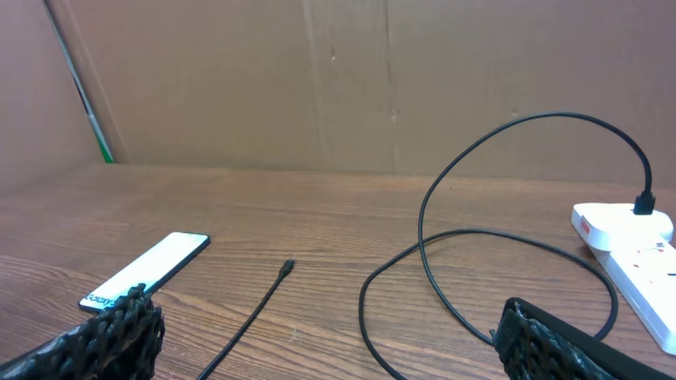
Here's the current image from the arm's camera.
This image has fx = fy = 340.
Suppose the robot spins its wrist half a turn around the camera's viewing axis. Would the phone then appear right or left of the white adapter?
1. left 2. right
2
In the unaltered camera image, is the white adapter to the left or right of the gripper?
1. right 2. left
1
